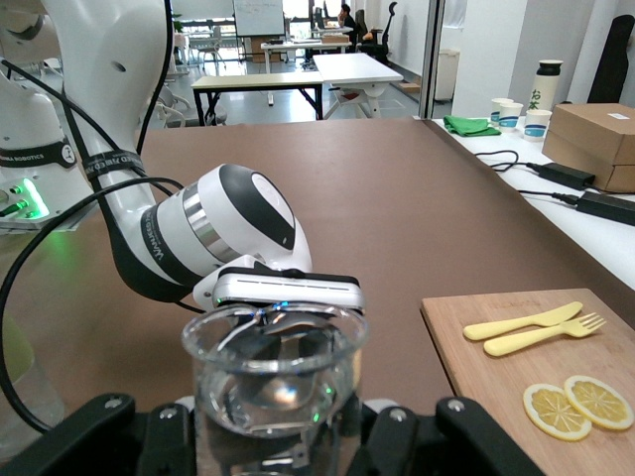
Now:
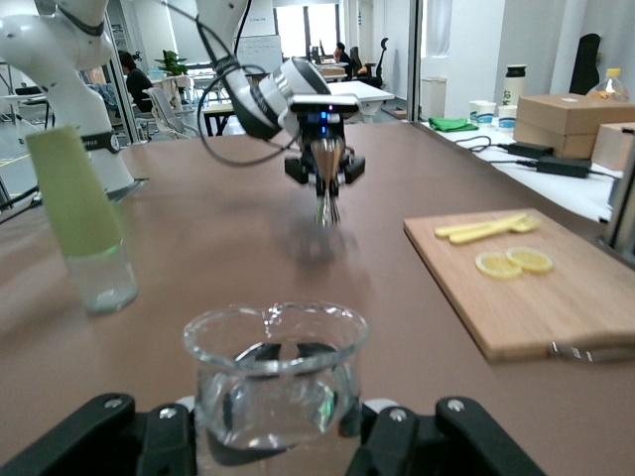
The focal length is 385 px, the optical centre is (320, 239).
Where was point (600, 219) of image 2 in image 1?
out of view
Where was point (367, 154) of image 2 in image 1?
[374, 166]
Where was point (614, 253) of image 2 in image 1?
out of view
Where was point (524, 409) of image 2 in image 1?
out of view
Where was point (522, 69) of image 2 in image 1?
[557, 67]
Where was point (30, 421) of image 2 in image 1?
out of view
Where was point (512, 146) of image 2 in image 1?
[545, 168]
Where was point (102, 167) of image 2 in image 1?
[52, 185]
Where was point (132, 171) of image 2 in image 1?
hidden
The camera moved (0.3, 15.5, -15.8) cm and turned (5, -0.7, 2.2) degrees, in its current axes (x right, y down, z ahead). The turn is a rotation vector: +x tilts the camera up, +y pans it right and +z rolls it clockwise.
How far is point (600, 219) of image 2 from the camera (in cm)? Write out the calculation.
Match in image 1: out of view, so can't triangulate
Depth by eye ≈ 62.6 cm
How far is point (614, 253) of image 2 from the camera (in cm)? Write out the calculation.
Match in image 1: out of view, so can't triangulate
Depth by eye ≈ 54.4 cm
